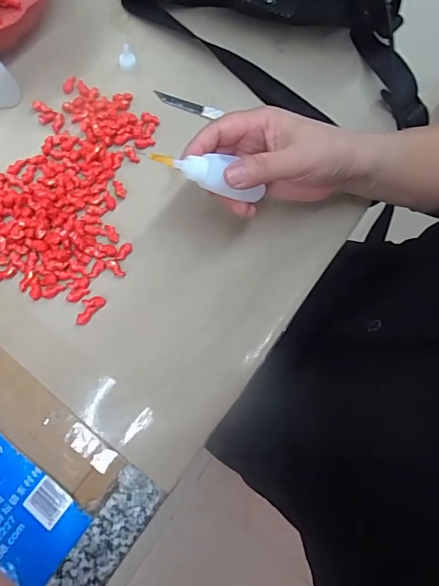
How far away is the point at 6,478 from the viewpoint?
0.986 ft

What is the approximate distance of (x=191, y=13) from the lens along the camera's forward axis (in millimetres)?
389

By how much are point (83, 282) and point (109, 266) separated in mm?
24

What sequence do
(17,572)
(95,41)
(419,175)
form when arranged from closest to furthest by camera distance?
(17,572) → (419,175) → (95,41)

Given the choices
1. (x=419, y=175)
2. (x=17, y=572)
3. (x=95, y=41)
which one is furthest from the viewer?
(x=95, y=41)

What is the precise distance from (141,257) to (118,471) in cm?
16.1

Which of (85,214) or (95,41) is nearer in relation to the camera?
(85,214)

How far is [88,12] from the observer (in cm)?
38.4

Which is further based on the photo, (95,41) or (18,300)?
(95,41)

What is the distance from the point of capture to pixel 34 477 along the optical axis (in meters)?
0.302

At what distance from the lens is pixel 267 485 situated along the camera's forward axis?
0.497 metres

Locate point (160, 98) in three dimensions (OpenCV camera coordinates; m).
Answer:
(-0.057, -0.189, 0.377)

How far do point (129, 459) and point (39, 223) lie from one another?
19.5 centimetres

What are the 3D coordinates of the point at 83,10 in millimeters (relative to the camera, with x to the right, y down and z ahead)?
(-140, -292, 383)

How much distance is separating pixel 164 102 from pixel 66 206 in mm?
140

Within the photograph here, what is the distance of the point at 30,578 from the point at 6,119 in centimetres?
36.4

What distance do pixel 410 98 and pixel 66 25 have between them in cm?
35.1

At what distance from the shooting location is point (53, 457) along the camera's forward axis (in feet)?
1.015

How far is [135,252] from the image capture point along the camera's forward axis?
34.4 cm

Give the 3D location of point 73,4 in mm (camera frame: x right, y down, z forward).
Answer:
(-150, -297, 380)

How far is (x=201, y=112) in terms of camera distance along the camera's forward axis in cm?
37.5

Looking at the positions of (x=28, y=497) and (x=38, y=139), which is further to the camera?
(x=38, y=139)

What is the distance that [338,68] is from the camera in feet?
1.303
